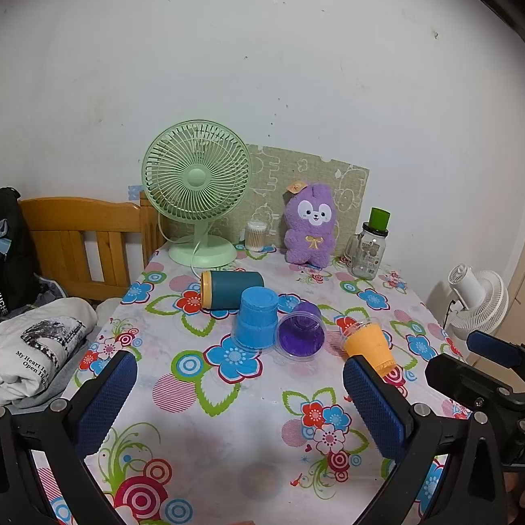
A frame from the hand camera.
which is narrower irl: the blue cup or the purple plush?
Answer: blue cup
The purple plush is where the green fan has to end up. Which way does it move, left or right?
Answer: right
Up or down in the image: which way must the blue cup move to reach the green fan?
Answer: up
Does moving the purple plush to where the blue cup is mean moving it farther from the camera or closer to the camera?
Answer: closer
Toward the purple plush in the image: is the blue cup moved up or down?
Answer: up
